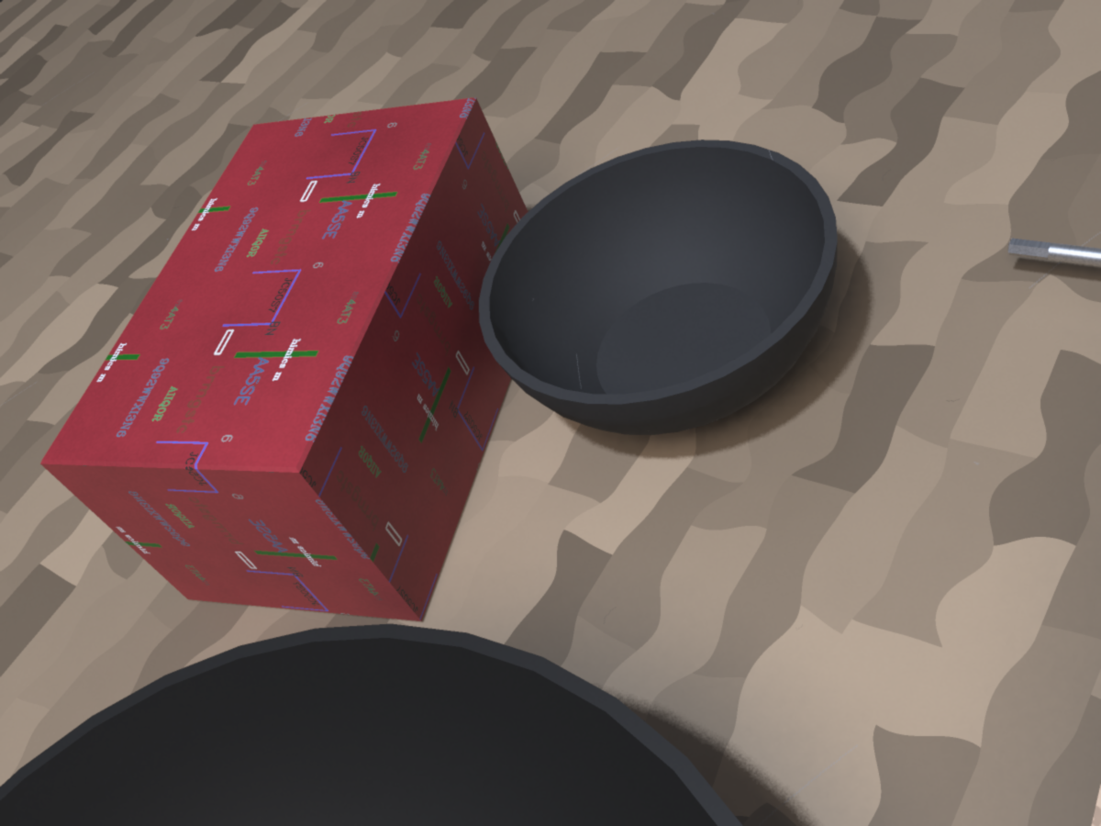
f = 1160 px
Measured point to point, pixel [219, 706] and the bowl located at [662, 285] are 0.174 m apart.
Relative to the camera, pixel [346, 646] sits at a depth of 0.224 m.
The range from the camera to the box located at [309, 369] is 0.269 m.
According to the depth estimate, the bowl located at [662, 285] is 0.340 m from the camera.
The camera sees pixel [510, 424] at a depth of 0.331 m.
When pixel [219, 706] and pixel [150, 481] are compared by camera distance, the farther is pixel [150, 481].
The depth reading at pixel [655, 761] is 0.189 m.
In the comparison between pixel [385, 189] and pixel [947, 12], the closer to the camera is pixel [385, 189].
